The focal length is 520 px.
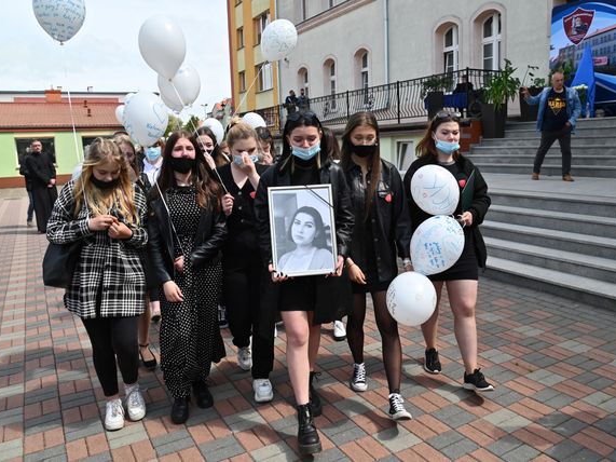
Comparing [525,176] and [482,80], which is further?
[482,80]

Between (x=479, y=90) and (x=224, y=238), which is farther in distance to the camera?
(x=479, y=90)

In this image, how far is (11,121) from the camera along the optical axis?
32.5m

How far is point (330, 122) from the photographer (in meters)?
20.1

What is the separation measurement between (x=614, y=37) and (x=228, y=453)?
11.8 m

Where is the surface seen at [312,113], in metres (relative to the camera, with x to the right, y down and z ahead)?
(0.03, -0.71, 3.13)

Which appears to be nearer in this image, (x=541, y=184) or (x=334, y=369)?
(x=334, y=369)

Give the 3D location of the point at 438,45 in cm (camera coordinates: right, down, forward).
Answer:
(421, -596, 1665)

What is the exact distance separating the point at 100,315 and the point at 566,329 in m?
3.88

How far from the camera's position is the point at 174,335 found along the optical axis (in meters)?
3.45

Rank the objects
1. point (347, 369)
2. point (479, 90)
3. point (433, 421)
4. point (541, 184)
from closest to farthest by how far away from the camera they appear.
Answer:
point (433, 421) < point (347, 369) < point (541, 184) < point (479, 90)

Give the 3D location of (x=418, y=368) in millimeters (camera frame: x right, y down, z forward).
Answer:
(856, 1069, 4020)

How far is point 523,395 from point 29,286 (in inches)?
259

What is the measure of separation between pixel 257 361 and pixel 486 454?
1.59 meters

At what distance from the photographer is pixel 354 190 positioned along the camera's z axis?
10.8ft

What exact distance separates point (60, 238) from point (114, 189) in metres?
0.43

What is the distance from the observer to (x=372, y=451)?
295cm

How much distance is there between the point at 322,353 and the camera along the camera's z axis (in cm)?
444

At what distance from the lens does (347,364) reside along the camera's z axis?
4.20 metres

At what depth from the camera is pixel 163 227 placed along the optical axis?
3411mm

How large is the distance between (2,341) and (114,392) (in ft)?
8.03

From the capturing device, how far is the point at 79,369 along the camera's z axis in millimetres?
4364

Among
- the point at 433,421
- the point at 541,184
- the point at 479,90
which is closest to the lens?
the point at 433,421
